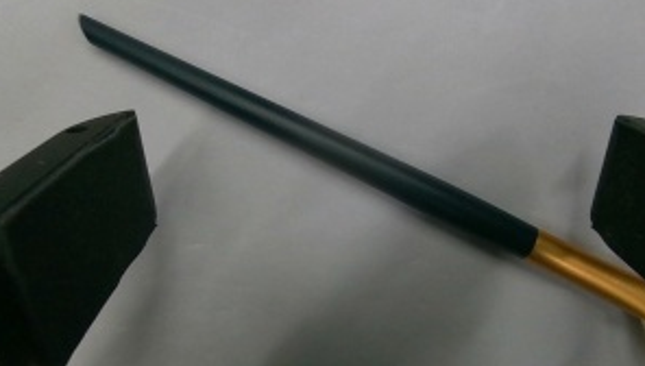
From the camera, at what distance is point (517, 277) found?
0.106m

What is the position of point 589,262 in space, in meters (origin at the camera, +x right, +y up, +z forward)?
(0.058, -0.017, 0.100)

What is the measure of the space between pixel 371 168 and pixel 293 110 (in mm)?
22

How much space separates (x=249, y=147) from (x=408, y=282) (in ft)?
0.155

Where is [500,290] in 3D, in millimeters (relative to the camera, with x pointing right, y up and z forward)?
(40, -25, 106)

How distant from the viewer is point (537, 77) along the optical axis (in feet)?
0.347

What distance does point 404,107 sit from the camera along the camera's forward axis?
10.7 cm

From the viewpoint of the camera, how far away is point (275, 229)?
0.352 feet

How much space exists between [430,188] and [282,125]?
35 millimetres

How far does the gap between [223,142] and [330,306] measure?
0.144ft

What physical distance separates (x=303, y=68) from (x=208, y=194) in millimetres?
36

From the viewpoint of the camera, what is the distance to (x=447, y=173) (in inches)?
4.18

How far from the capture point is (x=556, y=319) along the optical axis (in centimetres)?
10.5

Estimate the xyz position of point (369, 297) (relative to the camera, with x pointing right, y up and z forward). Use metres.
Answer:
(0.011, -0.026, 0.107)

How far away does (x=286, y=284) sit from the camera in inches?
4.22

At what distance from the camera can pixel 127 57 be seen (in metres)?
0.107

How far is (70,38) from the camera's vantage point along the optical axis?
0.359 feet

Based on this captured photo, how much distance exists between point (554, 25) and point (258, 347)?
0.328ft
